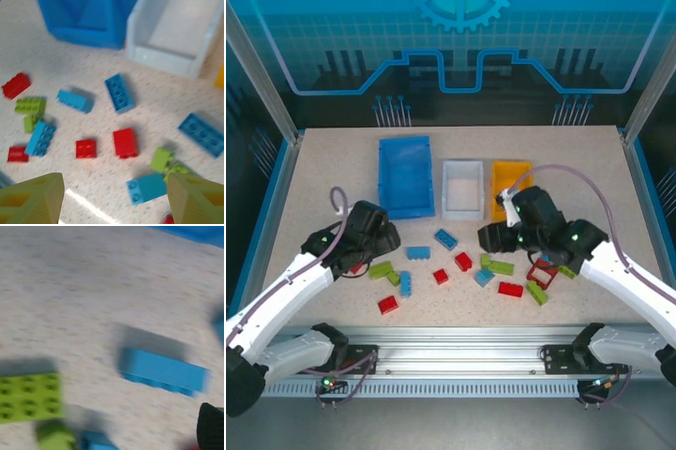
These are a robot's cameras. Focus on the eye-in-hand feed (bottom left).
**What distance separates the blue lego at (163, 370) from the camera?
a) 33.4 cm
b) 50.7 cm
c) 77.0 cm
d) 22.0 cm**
d) 22.0 cm

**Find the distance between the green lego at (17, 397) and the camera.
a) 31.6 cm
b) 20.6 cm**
b) 20.6 cm

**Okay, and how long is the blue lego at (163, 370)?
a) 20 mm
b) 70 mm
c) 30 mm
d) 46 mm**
b) 70 mm

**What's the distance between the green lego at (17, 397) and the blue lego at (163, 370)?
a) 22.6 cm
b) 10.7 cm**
b) 10.7 cm

